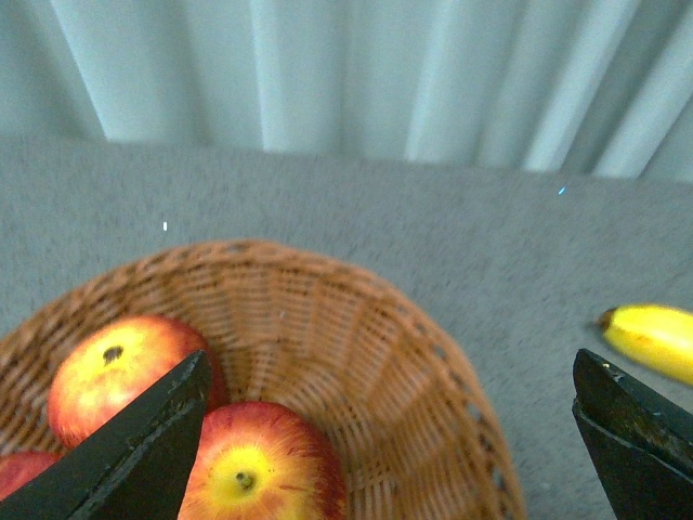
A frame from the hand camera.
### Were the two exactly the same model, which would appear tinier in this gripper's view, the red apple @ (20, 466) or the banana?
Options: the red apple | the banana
the banana

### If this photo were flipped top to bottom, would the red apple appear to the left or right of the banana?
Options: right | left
left

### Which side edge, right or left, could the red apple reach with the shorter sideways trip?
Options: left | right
left

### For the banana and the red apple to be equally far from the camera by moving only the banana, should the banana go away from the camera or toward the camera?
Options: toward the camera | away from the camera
toward the camera

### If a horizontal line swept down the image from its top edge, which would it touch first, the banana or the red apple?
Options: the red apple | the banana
the banana

